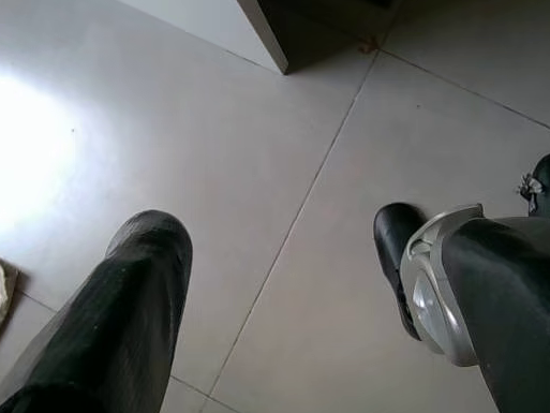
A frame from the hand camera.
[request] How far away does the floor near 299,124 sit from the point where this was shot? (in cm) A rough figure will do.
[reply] 63
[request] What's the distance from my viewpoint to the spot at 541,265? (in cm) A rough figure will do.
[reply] 7
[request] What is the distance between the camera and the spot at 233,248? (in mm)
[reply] 659
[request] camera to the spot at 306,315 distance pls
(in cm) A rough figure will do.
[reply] 64
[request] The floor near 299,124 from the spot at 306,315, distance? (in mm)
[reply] 280
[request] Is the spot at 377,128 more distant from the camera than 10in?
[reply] yep
